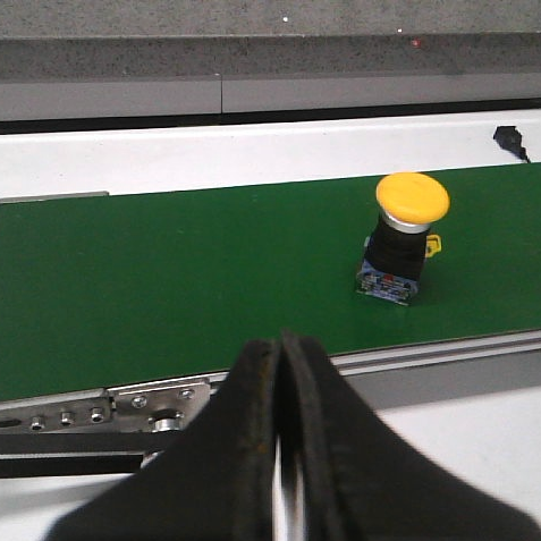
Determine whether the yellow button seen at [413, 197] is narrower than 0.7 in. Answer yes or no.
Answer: No.
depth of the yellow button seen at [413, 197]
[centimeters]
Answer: It's roughly 29 cm from the lens.
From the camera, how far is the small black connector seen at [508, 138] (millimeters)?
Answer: I'd say 579 mm.
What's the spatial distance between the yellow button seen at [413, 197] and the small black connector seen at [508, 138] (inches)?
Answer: It comes to 13 in.
